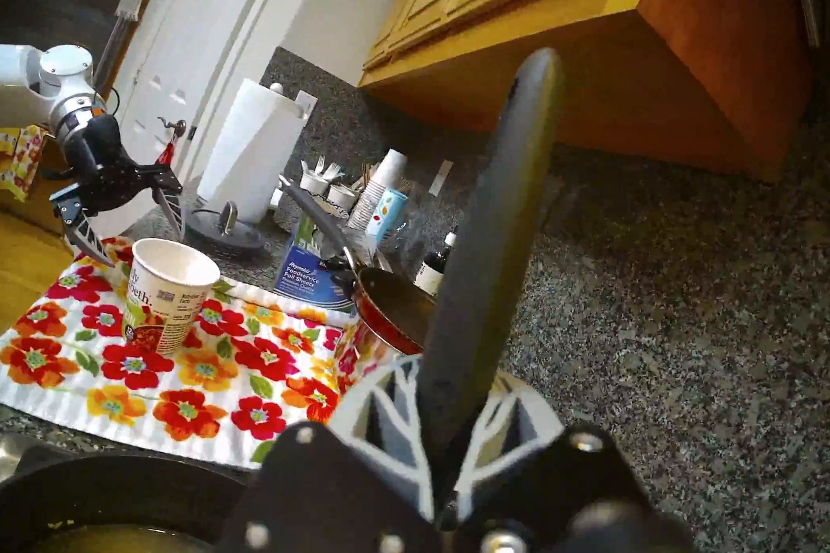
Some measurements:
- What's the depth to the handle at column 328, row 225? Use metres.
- About 0.54m
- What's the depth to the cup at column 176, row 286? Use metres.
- About 0.34m
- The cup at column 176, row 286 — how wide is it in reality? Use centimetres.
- About 7cm
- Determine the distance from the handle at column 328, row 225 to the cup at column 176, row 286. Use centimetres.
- About 23cm
